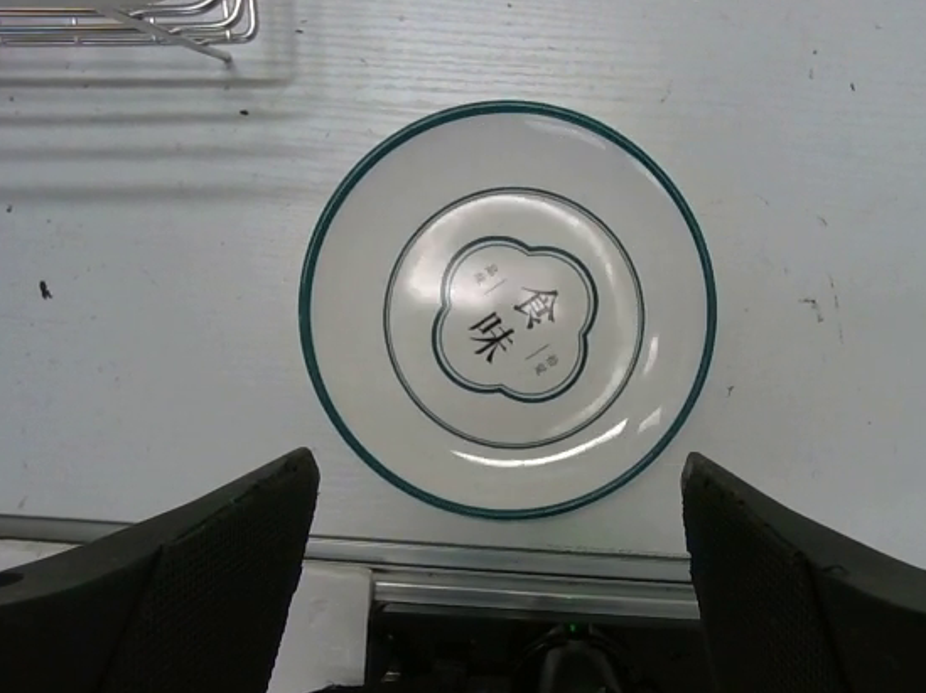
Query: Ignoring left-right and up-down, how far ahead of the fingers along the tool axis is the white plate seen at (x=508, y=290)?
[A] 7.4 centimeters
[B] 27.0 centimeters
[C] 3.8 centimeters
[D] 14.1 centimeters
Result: D
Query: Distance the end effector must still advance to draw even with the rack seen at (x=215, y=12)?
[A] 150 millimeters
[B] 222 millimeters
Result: B
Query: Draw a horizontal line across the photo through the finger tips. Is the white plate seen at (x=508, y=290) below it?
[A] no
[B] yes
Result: A
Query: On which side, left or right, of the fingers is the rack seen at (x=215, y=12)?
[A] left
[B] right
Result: A
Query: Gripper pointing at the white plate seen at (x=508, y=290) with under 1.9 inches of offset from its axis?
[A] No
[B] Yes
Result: A
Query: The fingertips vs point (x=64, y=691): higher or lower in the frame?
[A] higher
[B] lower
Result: A
